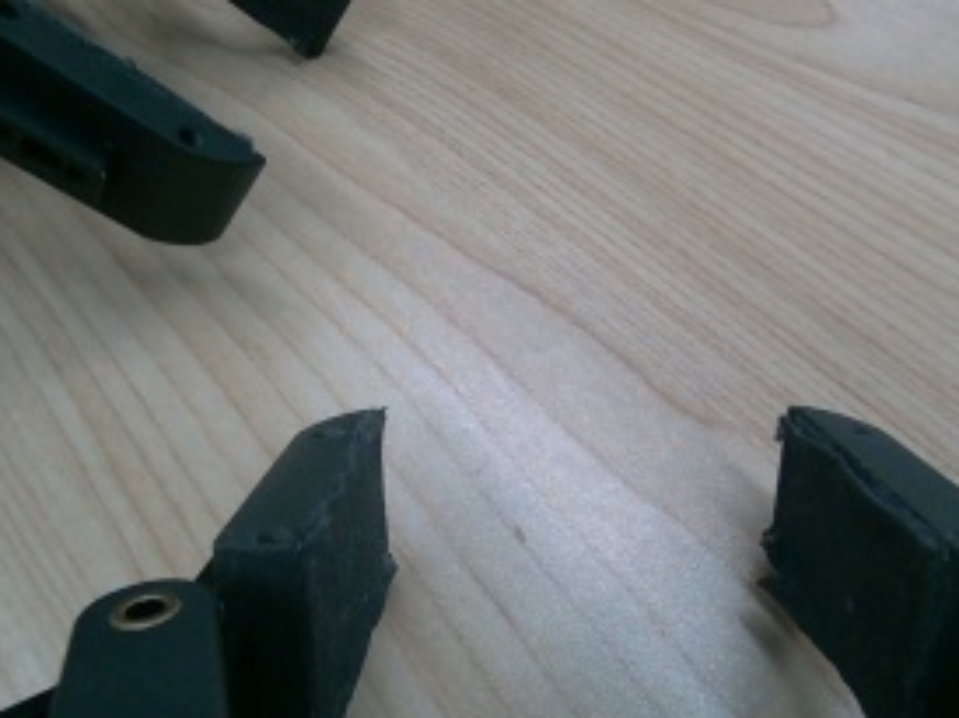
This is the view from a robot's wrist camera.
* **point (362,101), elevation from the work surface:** 0.0 cm
